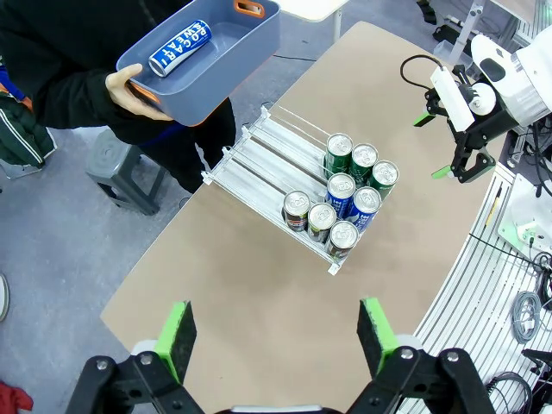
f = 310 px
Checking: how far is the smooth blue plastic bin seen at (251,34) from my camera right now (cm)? 46.2 centimeters
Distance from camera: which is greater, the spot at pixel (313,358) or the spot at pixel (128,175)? The spot at pixel (128,175)
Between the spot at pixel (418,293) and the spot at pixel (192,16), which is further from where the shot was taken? The spot at pixel (418,293)
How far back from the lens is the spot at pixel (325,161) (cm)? 64.9 centimeters
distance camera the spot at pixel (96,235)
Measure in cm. 167.6 centimeters
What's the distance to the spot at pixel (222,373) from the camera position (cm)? 59.2 centimeters
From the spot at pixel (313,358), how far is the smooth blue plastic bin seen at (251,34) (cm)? 62.8 centimeters
